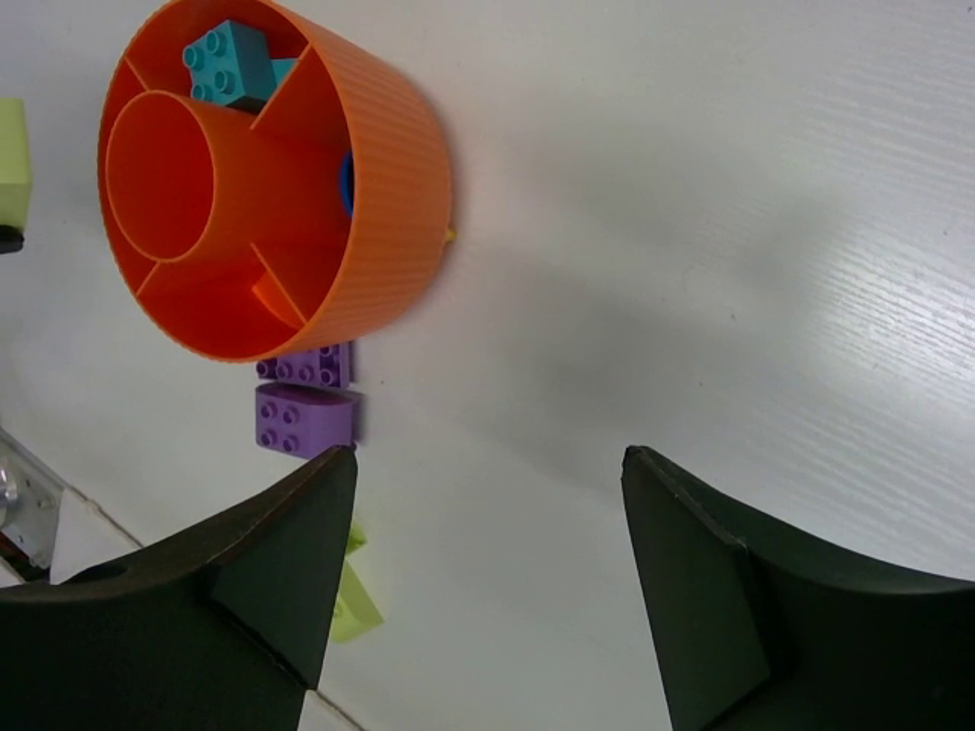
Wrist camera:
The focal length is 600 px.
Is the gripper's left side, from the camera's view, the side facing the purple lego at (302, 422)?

Yes.

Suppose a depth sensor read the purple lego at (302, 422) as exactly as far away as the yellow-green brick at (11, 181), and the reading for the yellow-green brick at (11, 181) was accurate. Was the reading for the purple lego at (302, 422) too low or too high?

Too low.

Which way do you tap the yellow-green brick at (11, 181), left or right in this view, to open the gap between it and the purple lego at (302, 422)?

Left.

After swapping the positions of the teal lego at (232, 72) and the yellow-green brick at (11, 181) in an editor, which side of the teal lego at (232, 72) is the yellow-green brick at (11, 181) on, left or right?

Right.

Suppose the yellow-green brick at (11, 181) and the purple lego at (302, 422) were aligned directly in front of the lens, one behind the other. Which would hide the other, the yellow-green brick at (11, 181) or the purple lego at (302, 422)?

The yellow-green brick.

